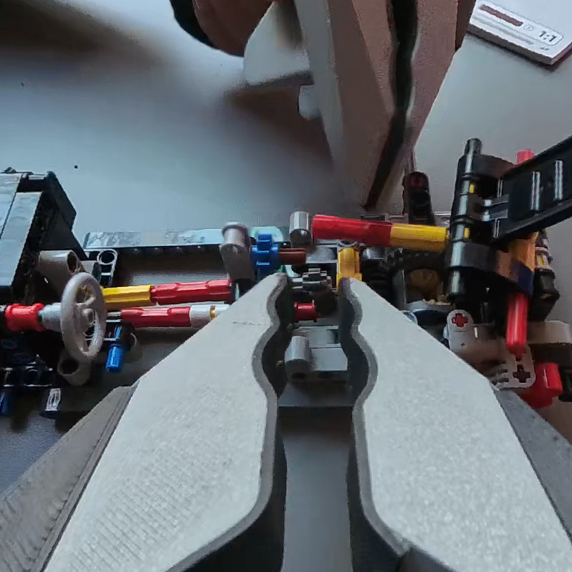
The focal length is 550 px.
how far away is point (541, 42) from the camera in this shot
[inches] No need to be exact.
That's 11 in.
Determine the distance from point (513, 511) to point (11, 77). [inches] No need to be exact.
Roughly 12 in.
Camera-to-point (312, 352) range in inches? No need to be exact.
It's 6 in away.
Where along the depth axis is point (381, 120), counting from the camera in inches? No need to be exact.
6 in, roughly.
